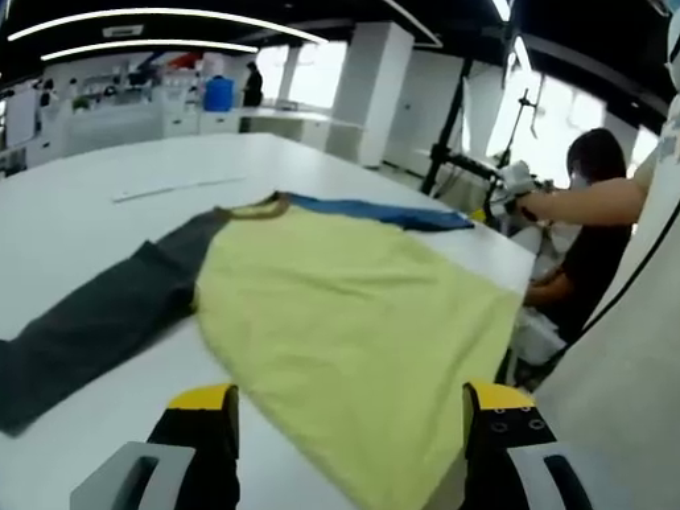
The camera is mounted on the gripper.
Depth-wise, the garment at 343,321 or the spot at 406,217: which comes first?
The garment at 343,321.
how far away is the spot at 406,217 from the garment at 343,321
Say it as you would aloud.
Three hundred three millimetres.
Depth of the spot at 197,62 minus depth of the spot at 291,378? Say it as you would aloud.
Four thousand one hundred eighty millimetres.
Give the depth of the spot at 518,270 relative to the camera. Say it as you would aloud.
Four hundred sixty-six millimetres.
